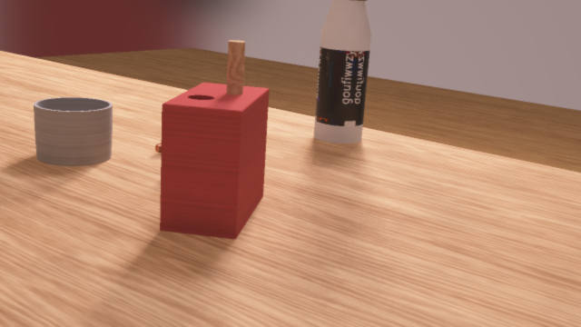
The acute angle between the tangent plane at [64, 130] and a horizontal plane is 89°.
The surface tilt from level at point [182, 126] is 90°.
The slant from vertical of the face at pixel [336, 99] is 0°.
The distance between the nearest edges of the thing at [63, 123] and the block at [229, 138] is 8.7 centimetres.
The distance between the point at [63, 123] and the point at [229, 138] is 16.7 centimetres.
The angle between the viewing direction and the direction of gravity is 75°.
